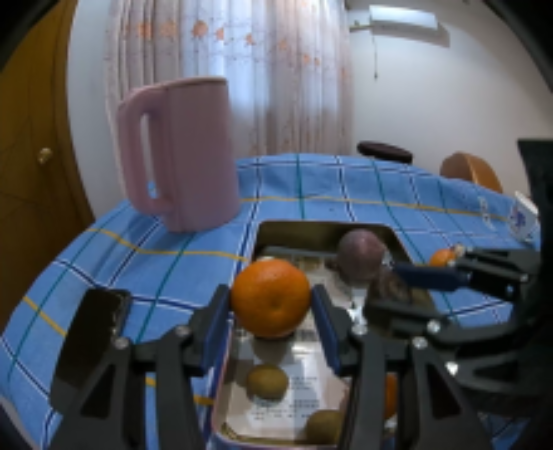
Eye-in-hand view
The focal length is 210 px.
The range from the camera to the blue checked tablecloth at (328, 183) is 14.3 inches.
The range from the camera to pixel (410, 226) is 11.3 inches.
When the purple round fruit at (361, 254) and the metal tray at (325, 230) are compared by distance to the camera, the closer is the purple round fruit.
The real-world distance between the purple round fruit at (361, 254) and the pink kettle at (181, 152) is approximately 9.2 inches.
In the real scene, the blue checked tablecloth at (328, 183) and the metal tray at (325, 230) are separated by 6.8 inches, point to point.
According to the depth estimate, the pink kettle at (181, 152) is 9.2 inches from the camera.
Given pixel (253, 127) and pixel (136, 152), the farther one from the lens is pixel (253, 127).
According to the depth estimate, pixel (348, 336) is 2.9 inches from the camera.
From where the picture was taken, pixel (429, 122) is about 63.7 inches away.
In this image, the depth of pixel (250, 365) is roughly 5.3 inches.
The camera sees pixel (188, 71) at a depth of 26.6 inches.
